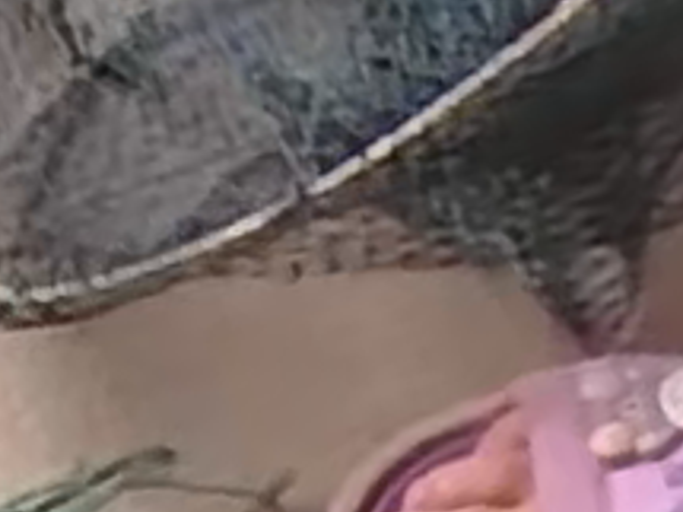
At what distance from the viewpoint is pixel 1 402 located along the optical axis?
1.886ft

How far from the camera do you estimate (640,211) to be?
1.938 feet

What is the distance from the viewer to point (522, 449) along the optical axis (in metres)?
0.54

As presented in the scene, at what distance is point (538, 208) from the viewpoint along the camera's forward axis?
57.9 cm

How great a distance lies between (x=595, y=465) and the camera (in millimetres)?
529

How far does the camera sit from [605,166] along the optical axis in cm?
58.3
